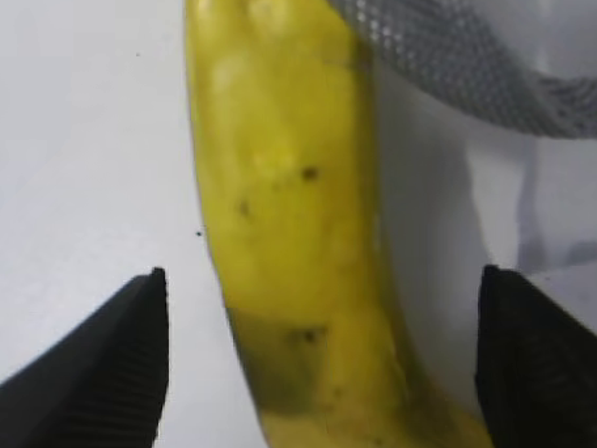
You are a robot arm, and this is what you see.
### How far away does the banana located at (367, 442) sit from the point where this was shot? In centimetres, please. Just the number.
11.2

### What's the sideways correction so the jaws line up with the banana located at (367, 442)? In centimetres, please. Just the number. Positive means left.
-0.8

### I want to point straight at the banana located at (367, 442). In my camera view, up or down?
down

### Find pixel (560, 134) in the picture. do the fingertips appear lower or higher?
lower

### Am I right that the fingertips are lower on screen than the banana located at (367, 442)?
no

